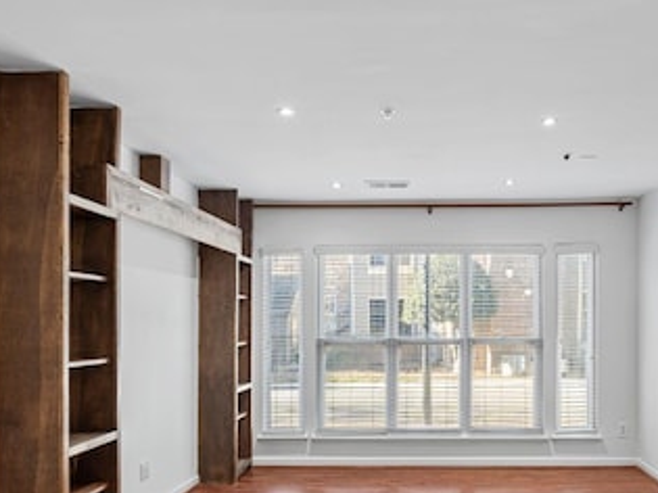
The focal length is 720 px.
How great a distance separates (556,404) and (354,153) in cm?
330

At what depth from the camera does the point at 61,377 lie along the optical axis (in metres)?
3.39

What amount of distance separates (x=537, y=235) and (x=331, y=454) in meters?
2.89

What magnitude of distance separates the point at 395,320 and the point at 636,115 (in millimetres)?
3562

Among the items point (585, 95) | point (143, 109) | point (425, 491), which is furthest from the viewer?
point (425, 491)

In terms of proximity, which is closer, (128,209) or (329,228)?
(128,209)

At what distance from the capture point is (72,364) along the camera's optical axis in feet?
11.6

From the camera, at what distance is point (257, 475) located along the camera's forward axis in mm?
6580

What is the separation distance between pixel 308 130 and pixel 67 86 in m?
1.33

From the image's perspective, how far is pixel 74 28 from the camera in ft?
10.1

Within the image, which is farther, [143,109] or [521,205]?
[521,205]

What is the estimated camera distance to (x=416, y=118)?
13.3 ft

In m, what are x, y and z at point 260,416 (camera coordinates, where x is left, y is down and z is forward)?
(0.64, 1.64, 7.02)

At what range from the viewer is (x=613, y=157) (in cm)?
481

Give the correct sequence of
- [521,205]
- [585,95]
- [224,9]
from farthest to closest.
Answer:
[521,205], [585,95], [224,9]

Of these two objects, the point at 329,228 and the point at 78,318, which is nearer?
the point at 78,318

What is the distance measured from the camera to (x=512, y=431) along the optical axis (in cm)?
660

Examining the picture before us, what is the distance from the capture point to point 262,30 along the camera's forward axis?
116 inches

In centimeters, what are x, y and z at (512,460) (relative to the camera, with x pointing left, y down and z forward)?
(-174, 204, 655)

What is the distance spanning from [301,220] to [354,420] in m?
1.99

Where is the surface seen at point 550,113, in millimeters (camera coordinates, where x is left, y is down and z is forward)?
(-1208, -725, 3853)

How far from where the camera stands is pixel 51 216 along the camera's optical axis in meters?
3.45

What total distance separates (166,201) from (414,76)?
208cm
